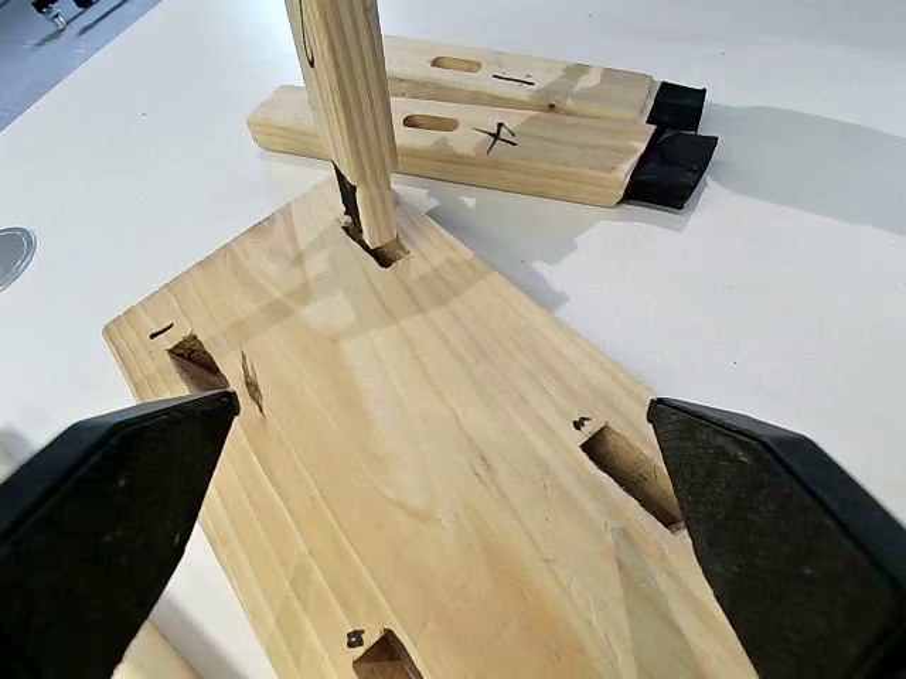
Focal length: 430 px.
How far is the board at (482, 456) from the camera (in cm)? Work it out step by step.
Actual size ~ 14.5 cm
Edges: (233, 584), (635, 379)
Size in pixels = sqrt((635 - 233)**2 + (584 - 379)**2) = 451 px
Distance from the camera = focal length * actual size / size in pixels = 430 * 14.5 / 451 = 13.8 cm
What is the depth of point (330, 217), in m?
0.200
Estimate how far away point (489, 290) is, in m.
0.171
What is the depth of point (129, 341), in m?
0.181
